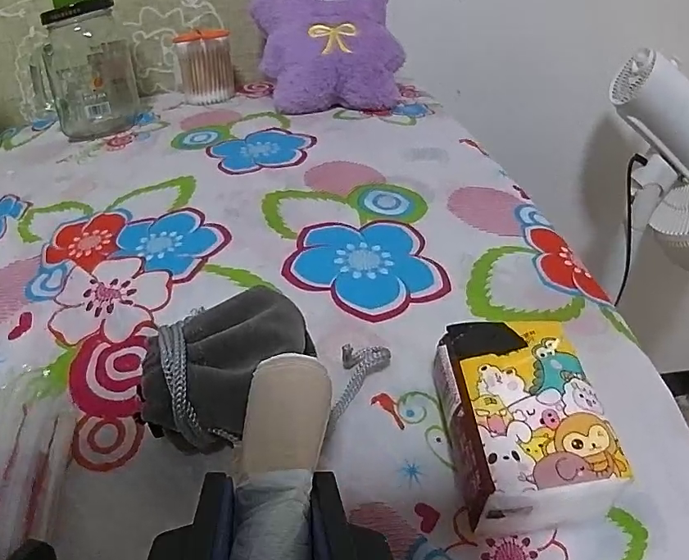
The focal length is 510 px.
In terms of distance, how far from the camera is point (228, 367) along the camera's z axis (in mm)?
151

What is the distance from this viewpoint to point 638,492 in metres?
0.148

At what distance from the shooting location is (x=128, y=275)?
0.247m

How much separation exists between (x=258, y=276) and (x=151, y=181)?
0.512ft

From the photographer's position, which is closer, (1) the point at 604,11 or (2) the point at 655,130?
(2) the point at 655,130

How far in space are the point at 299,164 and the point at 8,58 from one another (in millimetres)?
447

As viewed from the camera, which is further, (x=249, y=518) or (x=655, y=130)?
(x=655, y=130)

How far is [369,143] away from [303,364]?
0.292m

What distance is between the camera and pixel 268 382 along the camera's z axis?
5.03 inches

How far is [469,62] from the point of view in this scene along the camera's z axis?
1.946 feet

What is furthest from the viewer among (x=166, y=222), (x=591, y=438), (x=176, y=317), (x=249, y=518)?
(x=166, y=222)

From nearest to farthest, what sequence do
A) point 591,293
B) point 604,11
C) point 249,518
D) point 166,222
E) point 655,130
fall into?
point 249,518 < point 591,293 < point 166,222 < point 655,130 < point 604,11

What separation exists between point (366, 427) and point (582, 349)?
4.24 inches

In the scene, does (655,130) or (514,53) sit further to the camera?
(514,53)

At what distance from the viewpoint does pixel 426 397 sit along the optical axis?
0.604 feet

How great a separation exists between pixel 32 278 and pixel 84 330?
72mm

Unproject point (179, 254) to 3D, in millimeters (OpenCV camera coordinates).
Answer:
(-87, -15, 260)

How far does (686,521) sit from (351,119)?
15.48 inches

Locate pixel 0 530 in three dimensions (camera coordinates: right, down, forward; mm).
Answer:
(-108, 77, 118)

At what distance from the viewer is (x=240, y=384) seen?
0.144 m

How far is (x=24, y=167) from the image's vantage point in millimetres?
398

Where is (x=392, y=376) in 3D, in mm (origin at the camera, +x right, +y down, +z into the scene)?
(19, 37, 192)

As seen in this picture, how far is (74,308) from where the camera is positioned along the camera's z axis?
8.85 inches
